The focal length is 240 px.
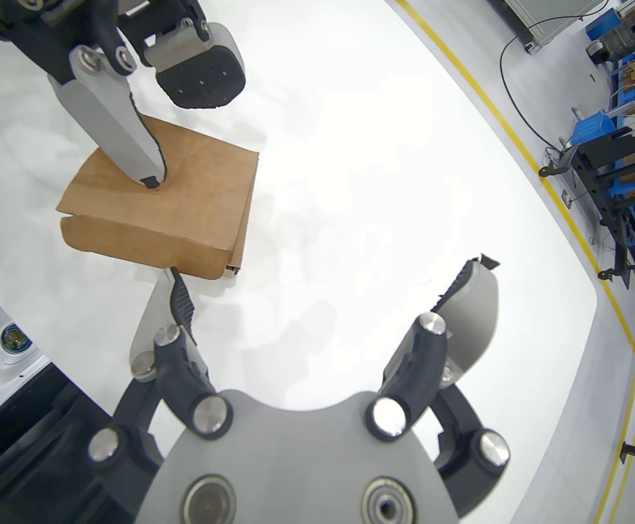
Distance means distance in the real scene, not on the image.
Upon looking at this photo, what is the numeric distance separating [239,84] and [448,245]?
0.974ft

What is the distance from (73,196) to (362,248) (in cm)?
23.8

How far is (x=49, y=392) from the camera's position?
37.6 cm

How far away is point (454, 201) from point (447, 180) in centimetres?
3.1

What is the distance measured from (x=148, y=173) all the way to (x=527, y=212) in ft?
1.686

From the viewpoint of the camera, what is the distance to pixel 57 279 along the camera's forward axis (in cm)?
18.4

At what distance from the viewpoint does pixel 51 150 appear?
0.193 m

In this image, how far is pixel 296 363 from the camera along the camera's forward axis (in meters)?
0.231

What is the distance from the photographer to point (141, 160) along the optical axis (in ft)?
0.356

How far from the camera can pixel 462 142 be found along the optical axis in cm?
34.3

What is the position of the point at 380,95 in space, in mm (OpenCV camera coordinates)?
(99, -210, 308)

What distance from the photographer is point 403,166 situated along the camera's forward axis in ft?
0.993

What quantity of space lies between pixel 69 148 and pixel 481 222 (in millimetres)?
485

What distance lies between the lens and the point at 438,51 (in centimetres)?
141.1

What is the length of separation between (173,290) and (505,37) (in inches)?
120.16

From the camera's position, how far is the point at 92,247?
0.124m

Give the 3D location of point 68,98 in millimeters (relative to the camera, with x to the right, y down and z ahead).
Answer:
(-87, -57, 81)

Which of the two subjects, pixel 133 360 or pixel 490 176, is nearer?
pixel 133 360

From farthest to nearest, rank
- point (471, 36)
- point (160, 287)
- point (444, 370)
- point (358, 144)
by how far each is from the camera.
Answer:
point (471, 36) → point (358, 144) → point (160, 287) → point (444, 370)

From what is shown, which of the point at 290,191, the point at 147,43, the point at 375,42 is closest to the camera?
the point at 147,43

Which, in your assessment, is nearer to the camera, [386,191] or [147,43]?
[147,43]

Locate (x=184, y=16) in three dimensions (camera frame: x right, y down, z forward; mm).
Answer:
(-65, -128, 119)

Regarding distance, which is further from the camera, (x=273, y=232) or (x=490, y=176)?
(x=490, y=176)
